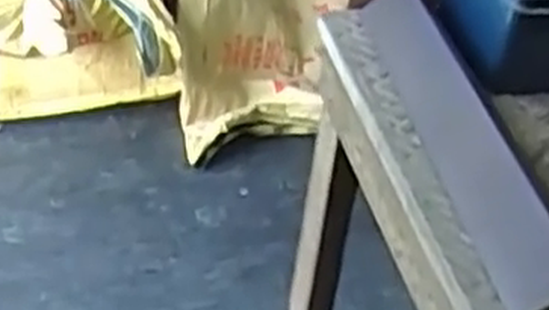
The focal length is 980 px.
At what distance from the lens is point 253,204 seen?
5.669ft

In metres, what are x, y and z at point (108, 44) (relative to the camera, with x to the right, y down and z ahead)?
(-0.309, -0.205, 1.801)

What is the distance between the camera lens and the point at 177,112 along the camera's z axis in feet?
6.227

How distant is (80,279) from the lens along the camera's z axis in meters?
1.538

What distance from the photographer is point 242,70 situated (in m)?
1.983

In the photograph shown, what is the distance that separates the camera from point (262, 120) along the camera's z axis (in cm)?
182.6

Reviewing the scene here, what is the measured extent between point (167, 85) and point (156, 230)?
1.060 ft

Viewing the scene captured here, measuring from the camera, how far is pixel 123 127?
188.8cm

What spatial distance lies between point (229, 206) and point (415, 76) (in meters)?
1.152

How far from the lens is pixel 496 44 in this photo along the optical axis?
1.821 ft

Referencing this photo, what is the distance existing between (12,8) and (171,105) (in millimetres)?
363

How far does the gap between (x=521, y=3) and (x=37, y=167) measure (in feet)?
4.450

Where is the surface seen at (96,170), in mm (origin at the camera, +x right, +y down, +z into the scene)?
(-313, 27, 1708)

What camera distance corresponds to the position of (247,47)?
1.975m

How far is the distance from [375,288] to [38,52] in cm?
71.7

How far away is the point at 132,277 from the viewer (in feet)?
5.091

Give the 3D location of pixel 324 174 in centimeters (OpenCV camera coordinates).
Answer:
(3.3, 1.3, 66.4)

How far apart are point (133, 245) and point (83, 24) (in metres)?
0.450

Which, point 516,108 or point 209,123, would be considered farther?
point 209,123
